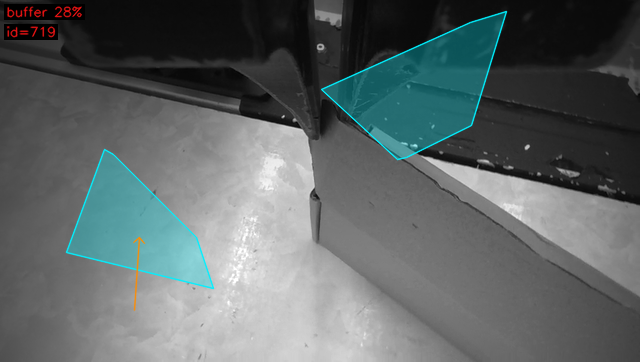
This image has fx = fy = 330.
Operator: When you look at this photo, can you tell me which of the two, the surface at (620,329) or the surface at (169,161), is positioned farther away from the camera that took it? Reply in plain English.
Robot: As for the surface at (620,329) and the surface at (169,161), the farther away is the surface at (169,161).
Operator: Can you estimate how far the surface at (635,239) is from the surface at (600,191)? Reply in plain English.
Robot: The actual distance between the surface at (600,191) and the surface at (635,239) is close to 4.0 cm.
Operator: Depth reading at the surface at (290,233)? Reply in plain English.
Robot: Seen from the camera, the surface at (290,233) lies at a depth of 24.0 cm.
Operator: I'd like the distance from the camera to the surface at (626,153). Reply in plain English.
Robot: From the lens, the surface at (626,153) is about 26.4 cm away.
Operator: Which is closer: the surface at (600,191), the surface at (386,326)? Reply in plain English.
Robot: Of the surface at (600,191) and the surface at (386,326), the shallower in depth is the surface at (386,326).
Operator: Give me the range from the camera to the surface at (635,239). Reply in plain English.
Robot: In this image, the depth of the surface at (635,239) is roughly 23.8 cm.
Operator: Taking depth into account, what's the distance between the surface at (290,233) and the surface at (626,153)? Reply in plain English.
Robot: The real-world distance between the surface at (290,233) and the surface at (626,153) is approximately 28.0 cm.
